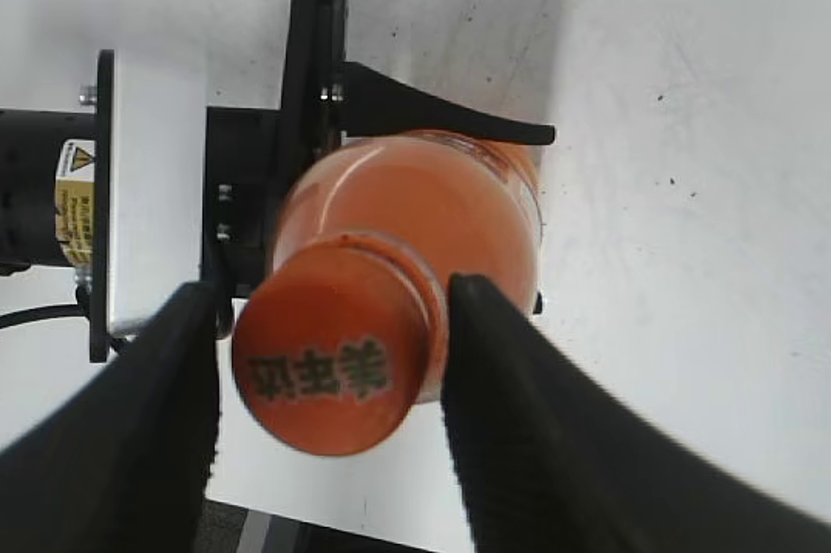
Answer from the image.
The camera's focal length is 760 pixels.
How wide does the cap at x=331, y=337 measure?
Approx. 0.030 meters.
